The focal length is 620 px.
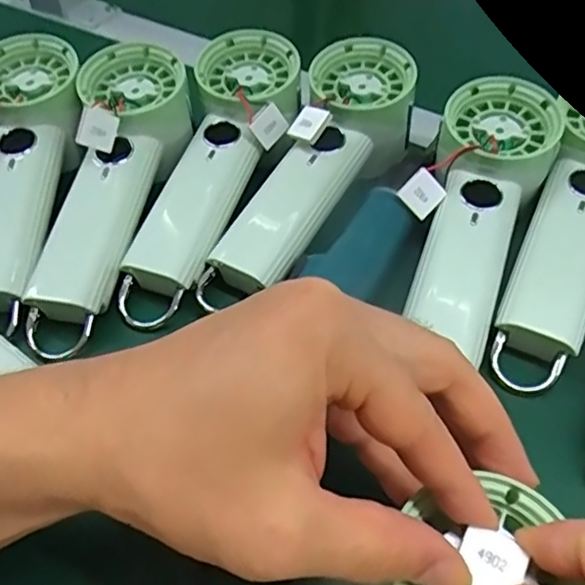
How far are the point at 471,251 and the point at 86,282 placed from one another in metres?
0.192

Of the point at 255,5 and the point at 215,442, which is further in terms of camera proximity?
the point at 255,5

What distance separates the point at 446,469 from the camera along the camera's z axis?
191mm

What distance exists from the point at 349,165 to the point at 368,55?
80mm

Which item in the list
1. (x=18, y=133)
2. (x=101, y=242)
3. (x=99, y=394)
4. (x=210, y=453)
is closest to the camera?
(x=210, y=453)

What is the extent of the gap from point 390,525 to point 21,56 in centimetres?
34.5

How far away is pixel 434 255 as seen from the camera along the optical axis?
12.47 inches

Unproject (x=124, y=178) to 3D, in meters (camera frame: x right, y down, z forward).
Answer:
(-0.093, -0.063, 0.343)

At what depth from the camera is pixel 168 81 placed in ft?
1.232

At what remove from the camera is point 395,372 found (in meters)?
0.178

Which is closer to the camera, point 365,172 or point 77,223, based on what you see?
point 77,223

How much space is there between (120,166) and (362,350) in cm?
22.7

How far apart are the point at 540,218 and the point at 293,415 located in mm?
226

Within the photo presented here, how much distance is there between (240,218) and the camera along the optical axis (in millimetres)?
344

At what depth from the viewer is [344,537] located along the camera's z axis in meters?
0.164

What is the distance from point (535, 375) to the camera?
300 mm

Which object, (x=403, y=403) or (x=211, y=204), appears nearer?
(x=403, y=403)

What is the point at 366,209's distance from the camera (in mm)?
338

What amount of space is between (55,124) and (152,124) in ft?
0.190

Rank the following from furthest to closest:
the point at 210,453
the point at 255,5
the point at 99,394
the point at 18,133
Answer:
1. the point at 255,5
2. the point at 18,133
3. the point at 99,394
4. the point at 210,453

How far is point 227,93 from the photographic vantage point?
1.232ft

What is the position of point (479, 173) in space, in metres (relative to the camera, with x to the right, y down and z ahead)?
(0.101, -0.064, 0.339)

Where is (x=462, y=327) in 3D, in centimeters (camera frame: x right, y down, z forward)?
(8.0, 1.7, 29.4)
